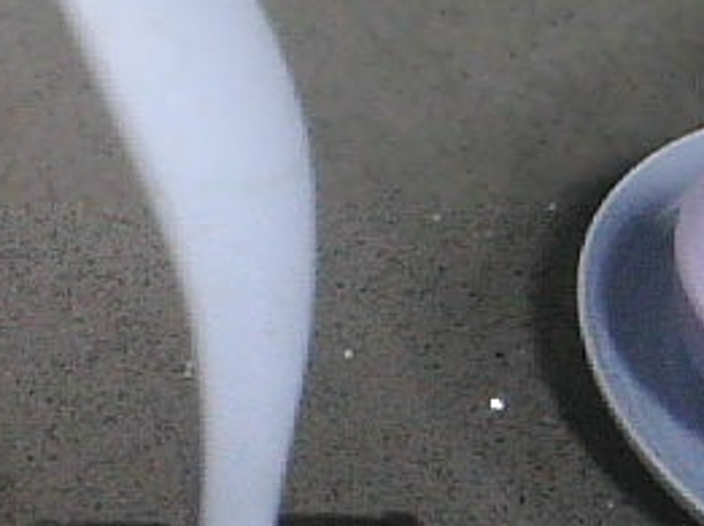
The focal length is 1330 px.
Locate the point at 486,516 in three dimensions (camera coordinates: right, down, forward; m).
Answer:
(0.044, 0.085, 0.450)

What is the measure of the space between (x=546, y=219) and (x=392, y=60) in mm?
111

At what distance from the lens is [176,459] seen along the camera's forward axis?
0.45 metres

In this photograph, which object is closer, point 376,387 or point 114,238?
point 376,387

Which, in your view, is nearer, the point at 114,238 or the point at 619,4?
the point at 114,238

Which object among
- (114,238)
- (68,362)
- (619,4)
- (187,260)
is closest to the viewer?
(187,260)

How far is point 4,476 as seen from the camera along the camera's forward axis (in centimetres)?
44.4

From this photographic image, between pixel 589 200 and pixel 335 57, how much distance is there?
0.13m

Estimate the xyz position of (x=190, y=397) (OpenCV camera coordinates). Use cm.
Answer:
(-5.8, 4.8, 47.1)

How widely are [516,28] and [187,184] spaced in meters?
0.54

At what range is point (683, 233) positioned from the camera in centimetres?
46.2

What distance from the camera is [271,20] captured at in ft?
2.02

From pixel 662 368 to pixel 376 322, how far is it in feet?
0.34

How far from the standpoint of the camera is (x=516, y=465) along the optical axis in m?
0.47

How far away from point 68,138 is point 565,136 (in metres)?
0.21

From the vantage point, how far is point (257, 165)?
0.10 metres

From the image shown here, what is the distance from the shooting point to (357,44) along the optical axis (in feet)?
2.00

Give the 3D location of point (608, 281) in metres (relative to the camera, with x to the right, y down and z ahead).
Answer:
(0.092, 0.007, 0.493)

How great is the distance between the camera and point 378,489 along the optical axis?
0.45 m

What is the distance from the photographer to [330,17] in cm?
61.9

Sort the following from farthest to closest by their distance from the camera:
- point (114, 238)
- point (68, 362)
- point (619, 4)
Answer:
point (619, 4) → point (114, 238) → point (68, 362)

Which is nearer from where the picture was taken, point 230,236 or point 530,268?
point 230,236

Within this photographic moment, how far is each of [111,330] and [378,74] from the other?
183mm
